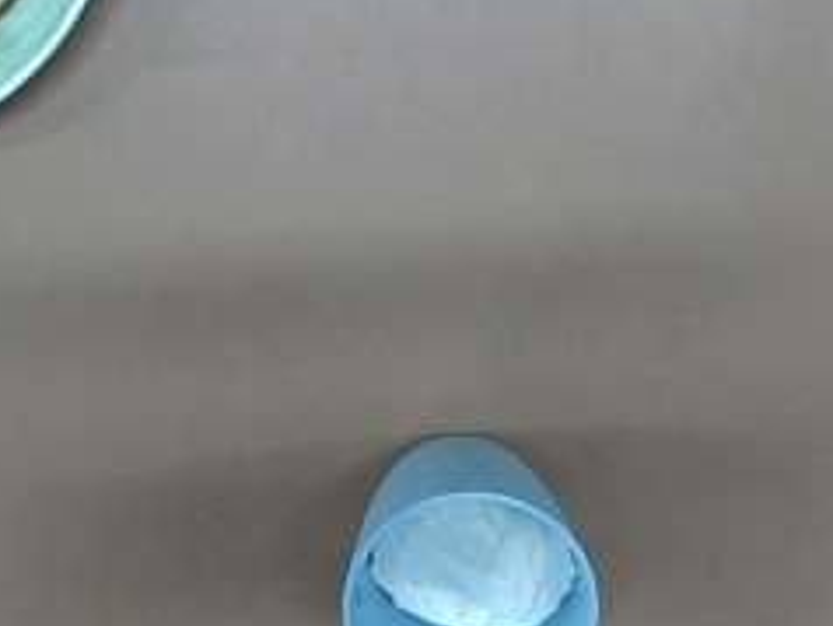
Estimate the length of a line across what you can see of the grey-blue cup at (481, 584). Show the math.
True span ≈ 8.6 cm
Opposite edges: (348, 584), (593, 584)
Span in the image = 593 - 348 = 245 px
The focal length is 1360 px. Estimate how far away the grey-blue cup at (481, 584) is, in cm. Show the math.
Depth = focal length · true span / span in the image = 1360 · 8.6 / 245 = 47.7 cm
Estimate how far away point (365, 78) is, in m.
0.49
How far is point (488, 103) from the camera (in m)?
0.49
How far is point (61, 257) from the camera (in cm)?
49.8
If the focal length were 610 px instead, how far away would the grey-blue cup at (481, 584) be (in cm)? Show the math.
Depth = focal length · true span / span in the image = 610 · 8.6 / 245 = 21.4 cm
